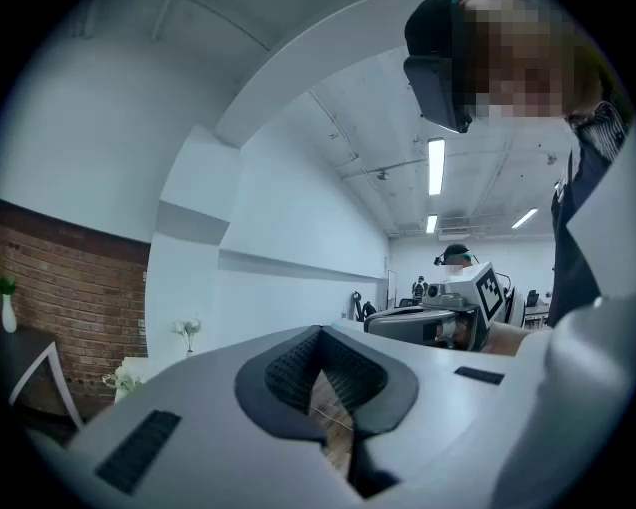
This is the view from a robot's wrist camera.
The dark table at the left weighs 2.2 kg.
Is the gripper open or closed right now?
Partly open

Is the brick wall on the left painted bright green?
No, it's reddish-brown.

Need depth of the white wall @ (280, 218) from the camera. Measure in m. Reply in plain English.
Estimated at 1.21 meters.

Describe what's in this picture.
A fisheye view over a light-coloured gripper with dark textured pads, in a white-walled room with people wearing dark headgear, a brick wall section and white flowers.

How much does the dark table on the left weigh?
The dark table on the left weighs 2.2 kg.

